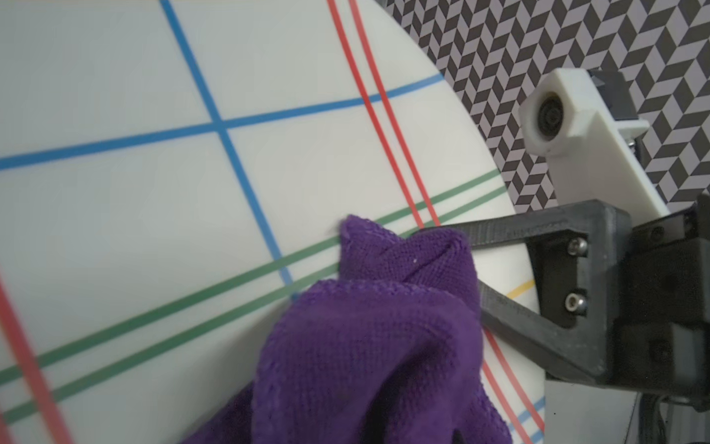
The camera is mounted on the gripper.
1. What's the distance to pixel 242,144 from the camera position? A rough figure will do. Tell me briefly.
Maybe 10 cm.
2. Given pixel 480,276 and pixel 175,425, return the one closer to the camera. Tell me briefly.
Pixel 175,425, by the look of it.
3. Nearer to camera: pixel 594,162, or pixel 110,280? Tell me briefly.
That would be pixel 110,280.
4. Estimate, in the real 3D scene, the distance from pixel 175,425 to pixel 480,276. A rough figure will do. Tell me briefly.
Best guess: 10 cm.
